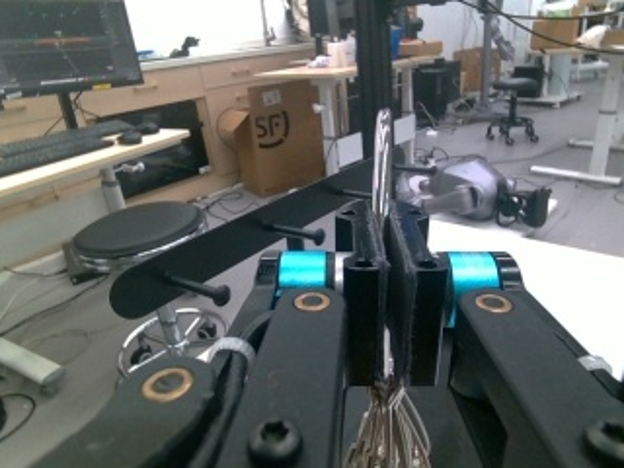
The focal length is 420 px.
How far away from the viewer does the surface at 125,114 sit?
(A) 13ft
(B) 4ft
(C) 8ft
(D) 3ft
(C)

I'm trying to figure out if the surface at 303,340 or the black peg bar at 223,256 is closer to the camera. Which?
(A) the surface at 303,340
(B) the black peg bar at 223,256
(A)

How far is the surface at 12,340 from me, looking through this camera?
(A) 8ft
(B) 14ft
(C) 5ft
(C)

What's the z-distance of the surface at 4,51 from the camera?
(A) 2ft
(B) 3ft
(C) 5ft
(C)

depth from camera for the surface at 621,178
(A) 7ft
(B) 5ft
(A)

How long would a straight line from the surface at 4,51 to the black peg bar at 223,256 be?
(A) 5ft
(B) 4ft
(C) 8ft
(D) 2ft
(A)

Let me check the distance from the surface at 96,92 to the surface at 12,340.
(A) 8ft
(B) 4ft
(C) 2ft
(B)

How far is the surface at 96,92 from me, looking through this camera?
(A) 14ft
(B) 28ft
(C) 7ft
(C)

